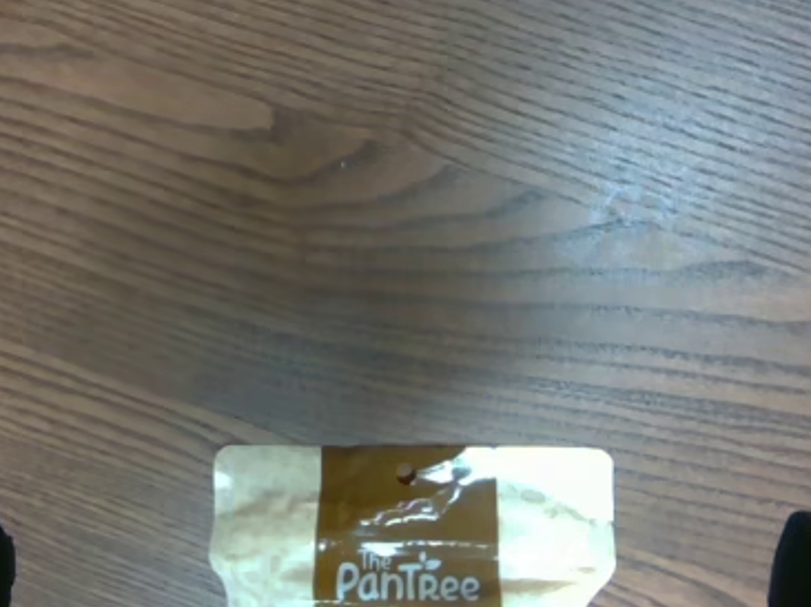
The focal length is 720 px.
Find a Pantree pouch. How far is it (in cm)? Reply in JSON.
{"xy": [413, 559], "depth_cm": 27.1}
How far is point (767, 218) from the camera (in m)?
0.257
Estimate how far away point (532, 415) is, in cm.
27.9
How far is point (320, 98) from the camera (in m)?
0.266
